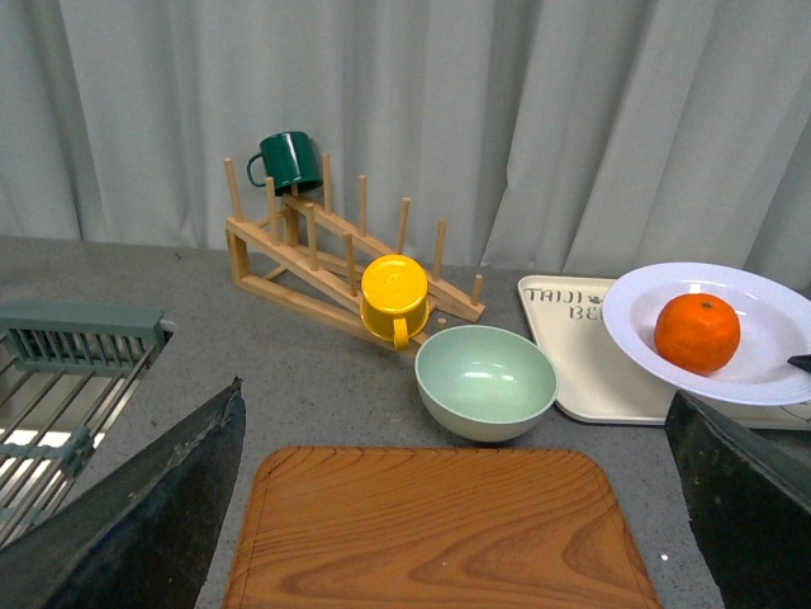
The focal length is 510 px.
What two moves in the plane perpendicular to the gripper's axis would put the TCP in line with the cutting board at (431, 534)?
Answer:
Right: 0.010 m, then down: 0.275 m.
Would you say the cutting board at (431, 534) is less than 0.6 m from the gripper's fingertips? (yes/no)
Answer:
Yes.
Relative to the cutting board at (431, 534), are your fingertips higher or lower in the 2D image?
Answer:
Higher.
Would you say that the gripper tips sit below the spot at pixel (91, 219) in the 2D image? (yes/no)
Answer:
Yes.
